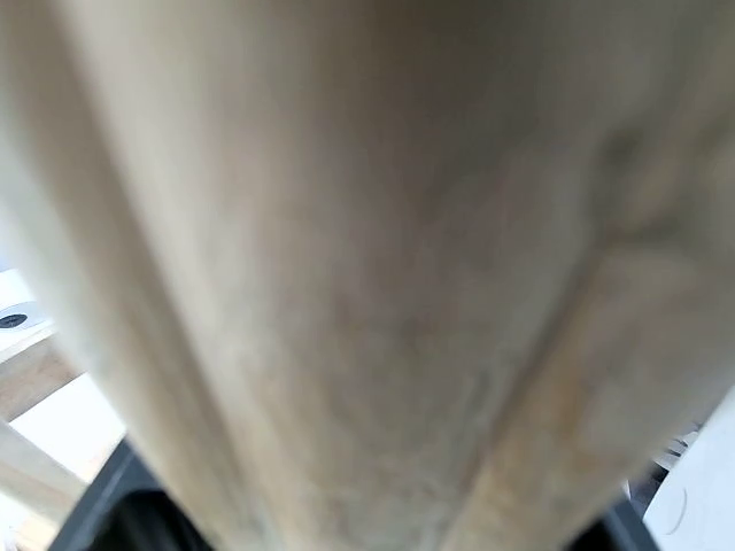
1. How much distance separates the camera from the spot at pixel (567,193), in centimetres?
Maybe 3.7cm.
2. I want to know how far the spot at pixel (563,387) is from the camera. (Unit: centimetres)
The spot at pixel (563,387) sits about 4.4cm away.
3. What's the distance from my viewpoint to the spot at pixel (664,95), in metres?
Its depth is about 0.036m.
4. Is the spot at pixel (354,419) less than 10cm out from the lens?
Yes.
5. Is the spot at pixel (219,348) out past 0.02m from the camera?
Yes.
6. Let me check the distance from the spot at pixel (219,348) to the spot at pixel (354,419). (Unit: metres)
Approximately 0.020m.
